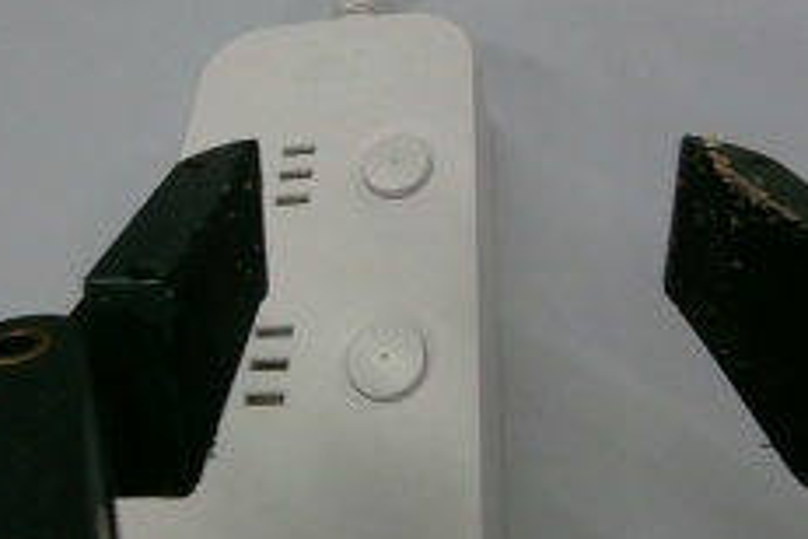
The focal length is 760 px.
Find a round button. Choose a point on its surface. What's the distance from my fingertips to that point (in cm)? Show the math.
Where the fingertips would meet: at (475, 204), depth: about 11.2 cm
Round button: at (383, 362), depth: about 13.4 cm
Ahead = object depth - fingertip depth = 13.4 - 11.2 = 2.2 cm
Right of the fingertips: about -1.4 cm
Down from the fingertips: about 2.9 cm
Total distance = sqrt(ahead^2 + right^2 + down^2) = sqrt(2.2^2 + (-1.4)^2 + 2.9^2) = 3.9 cm
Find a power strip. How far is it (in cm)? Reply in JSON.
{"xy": [348, 495], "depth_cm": 12.2}
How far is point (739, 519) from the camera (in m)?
0.138
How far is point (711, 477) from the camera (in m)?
0.143
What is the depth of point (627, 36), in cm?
21.3
